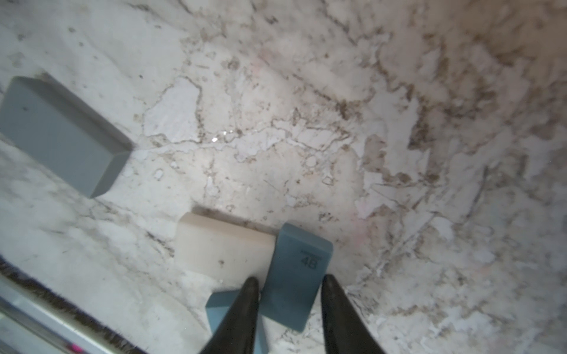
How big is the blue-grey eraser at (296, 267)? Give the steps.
Actual size ≈ 4.5 cm
Opposite edges: (275, 321), (310, 232)
Size in pixels = √((310 - 275)² + (321 - 232)²) = 96 px
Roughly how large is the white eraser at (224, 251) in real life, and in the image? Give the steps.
Actual size ≈ 4.5 cm
Opposite edges: (175, 238), (269, 263)
Size in pixels = √((269 - 175)² + (263 - 238)²) = 97 px
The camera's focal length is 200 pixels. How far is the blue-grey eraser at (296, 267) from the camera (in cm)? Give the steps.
Distance from the camera = focal length × actual size / size in pixels = 200 × 4.5 / 96 = 9.4 cm
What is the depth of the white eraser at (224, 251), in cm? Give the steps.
Distance from the camera = focal length × actual size / size in pixels = 200 × 4.5 / 97 = 9.3 cm
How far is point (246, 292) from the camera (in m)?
0.083
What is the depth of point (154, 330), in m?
0.115
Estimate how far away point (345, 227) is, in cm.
9.7
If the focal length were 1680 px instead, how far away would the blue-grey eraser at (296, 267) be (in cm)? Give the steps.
Distance from the camera = focal length × actual size / size in pixels = 1680 × 4.5 / 96 = 78.8 cm
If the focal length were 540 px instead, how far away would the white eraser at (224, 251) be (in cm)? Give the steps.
Distance from the camera = focal length × actual size / size in pixels = 540 × 4.5 / 97 = 25.1 cm
